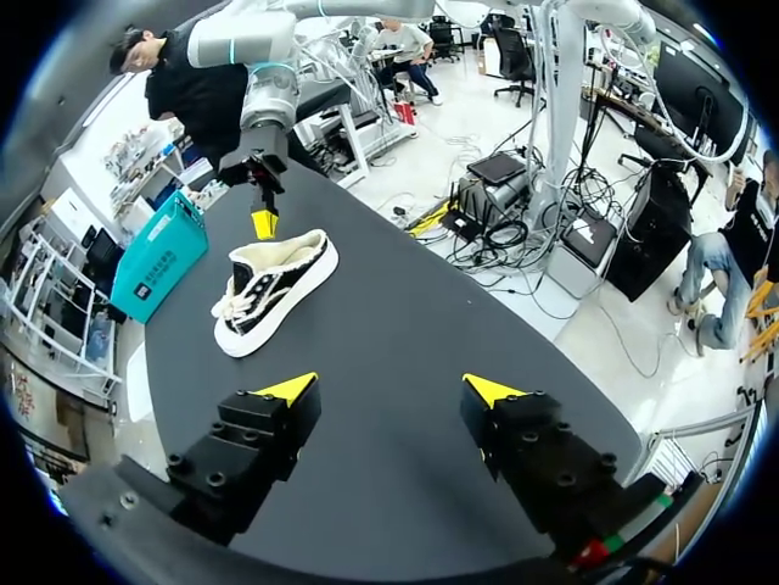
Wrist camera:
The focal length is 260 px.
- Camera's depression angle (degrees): 59
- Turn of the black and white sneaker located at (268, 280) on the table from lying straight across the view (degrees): 48
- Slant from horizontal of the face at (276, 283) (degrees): 87
